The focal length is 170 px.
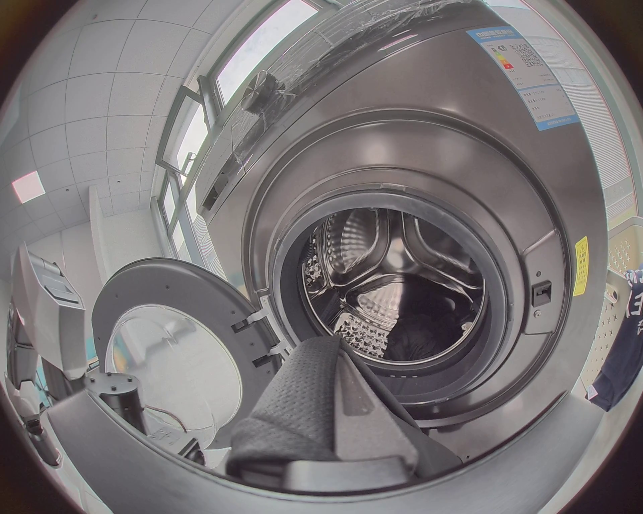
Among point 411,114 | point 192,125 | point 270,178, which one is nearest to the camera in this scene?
point 411,114

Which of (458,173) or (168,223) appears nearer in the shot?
(458,173)

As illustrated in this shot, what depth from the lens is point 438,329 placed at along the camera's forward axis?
1.123ft

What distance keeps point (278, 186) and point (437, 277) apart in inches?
15.83

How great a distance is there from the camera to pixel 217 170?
250 millimetres

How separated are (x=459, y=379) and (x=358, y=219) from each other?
0.420 meters

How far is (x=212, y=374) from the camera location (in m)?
0.225

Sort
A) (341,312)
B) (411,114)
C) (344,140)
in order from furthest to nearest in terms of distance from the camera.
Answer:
1. (341,312)
2. (344,140)
3. (411,114)

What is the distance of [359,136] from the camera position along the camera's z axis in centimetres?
13.9

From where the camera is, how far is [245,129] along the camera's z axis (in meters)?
0.192

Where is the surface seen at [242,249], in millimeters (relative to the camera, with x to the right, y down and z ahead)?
(-137, -13, 289)

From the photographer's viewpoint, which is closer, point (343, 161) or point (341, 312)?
point (343, 161)

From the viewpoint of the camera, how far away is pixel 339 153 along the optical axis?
0.157 m

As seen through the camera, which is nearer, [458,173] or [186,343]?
[458,173]

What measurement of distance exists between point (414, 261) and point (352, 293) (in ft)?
0.739

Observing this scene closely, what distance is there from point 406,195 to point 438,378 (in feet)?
0.844

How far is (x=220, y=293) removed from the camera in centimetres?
26.9

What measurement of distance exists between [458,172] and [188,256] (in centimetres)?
302.3

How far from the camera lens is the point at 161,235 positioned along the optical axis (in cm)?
275.7

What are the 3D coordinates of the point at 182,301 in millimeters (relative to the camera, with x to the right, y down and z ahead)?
(-240, 77, 246)

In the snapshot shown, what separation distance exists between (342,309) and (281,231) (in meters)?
0.407

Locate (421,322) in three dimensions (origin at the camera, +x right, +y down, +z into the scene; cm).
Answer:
(24.4, 16.0, 37.3)

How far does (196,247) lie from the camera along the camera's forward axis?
2.207m
